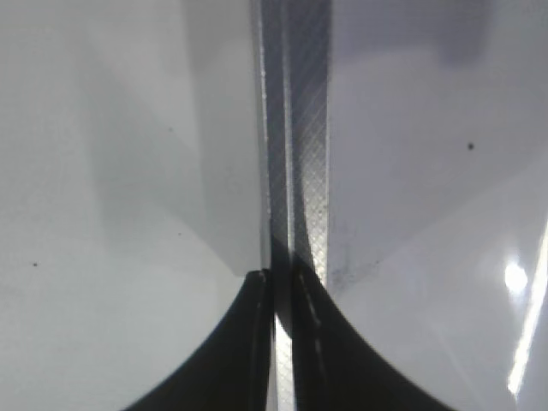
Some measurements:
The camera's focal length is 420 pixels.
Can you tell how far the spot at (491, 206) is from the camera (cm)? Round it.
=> The camera is 12 centimeters from the spot at (491, 206).
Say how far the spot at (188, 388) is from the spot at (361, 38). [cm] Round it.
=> It comes to 8 centimeters.
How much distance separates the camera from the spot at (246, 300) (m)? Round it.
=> About 0.10 meters from the camera.
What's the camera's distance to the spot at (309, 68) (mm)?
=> About 100 millimeters.
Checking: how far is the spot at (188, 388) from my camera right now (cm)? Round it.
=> Approximately 7 centimeters.
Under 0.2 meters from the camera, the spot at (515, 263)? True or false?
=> true
